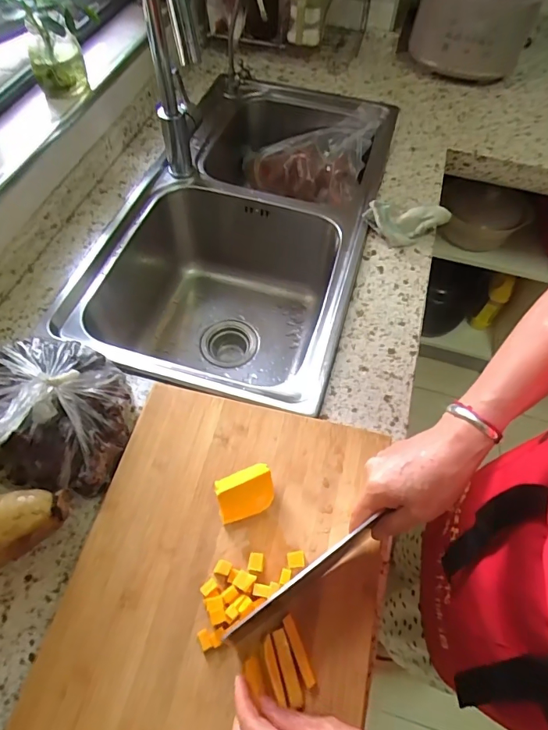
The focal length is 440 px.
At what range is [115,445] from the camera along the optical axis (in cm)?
48.6

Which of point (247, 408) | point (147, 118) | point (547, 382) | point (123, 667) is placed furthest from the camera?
point (147, 118)

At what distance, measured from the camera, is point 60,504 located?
444 mm

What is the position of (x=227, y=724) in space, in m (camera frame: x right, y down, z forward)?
(-0.040, 0.307, 0.374)

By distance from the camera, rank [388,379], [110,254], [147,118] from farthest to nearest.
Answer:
[147,118] > [110,254] > [388,379]

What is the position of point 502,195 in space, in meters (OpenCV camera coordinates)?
(0.552, -0.410, 1.059)

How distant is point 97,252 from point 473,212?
865 millimetres

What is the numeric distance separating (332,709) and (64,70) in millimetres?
904

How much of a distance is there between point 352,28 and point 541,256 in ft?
2.409

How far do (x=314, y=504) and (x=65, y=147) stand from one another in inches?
27.94

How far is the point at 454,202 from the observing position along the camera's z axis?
103.2 centimetres

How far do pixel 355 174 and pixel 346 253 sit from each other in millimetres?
266

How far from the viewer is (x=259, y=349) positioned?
0.841m

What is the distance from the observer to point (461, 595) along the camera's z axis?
53.3 cm

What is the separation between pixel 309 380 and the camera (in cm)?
57.5

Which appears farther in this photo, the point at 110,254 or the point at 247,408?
the point at 110,254

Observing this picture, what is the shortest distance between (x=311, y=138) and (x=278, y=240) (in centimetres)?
27.5

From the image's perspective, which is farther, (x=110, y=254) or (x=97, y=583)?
(x=110, y=254)

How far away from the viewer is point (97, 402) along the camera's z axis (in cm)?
48.9

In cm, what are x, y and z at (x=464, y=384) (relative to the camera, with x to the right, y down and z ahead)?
(63.9, 6.4, 147.3)

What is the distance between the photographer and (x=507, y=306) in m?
1.338

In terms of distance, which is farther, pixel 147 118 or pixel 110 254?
pixel 147 118

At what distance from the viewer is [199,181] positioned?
2.574 ft
